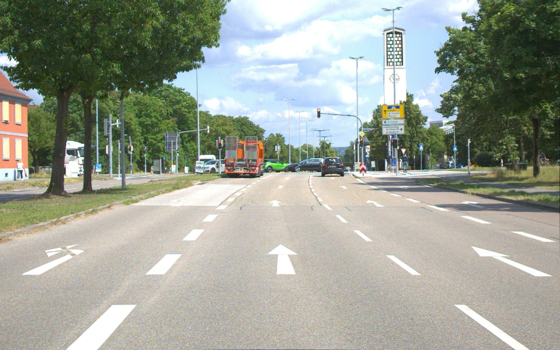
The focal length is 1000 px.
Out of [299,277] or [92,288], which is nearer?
[92,288]

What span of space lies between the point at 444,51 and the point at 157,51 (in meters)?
26.4

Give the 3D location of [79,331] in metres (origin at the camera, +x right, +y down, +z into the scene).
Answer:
(-1.76, 1.40, 8.82)

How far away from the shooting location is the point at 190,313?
9.96 meters

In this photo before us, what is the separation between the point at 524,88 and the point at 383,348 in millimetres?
42925

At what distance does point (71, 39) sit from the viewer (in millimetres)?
34144

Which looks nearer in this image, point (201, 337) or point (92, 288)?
point (201, 337)

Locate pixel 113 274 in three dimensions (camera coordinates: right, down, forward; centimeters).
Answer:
(-220, 138, 1341)

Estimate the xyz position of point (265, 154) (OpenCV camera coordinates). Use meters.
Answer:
(-0.99, -1.29, 76.24)

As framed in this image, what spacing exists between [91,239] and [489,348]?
12.3 metres

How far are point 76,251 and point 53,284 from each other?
4286mm

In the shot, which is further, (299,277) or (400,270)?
(400,270)

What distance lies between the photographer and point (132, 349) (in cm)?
801

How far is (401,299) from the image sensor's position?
36.6ft

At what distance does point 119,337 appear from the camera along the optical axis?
8565mm

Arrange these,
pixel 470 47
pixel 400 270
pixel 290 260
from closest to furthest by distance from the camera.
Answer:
pixel 400 270
pixel 290 260
pixel 470 47

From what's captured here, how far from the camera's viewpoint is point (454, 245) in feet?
61.6

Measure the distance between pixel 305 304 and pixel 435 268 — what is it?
4449mm

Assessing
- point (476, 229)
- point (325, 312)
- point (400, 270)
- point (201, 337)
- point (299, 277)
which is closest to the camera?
point (201, 337)

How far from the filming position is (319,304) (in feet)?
34.5

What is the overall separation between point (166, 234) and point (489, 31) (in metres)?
41.2

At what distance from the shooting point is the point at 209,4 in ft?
133

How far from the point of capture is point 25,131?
7615 cm
